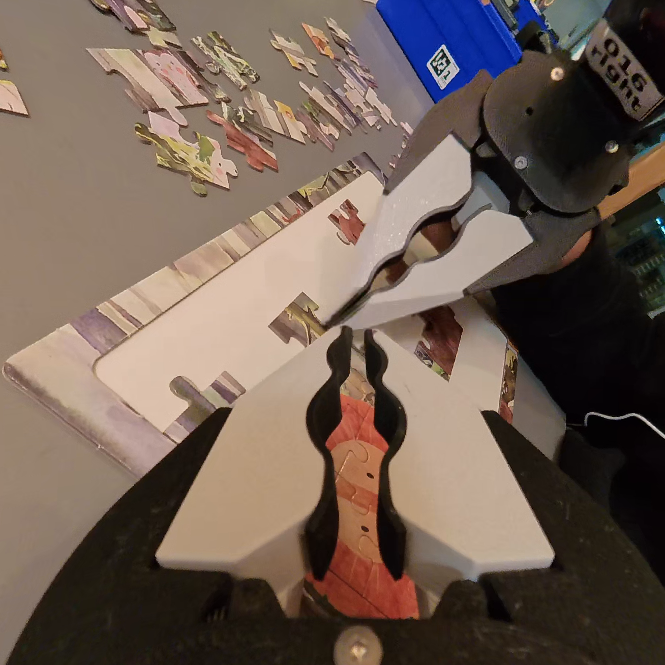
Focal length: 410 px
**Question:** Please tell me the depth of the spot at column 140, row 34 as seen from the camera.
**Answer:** about 9.1 inches

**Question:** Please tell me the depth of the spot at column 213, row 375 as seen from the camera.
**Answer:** about 6.1 inches

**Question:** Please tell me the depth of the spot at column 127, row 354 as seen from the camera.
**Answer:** about 5.5 inches

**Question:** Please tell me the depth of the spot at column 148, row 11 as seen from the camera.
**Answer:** about 9.5 inches

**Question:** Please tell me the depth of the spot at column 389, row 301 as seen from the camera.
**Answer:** about 7.3 inches

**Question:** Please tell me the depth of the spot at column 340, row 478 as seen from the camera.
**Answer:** about 6.6 inches

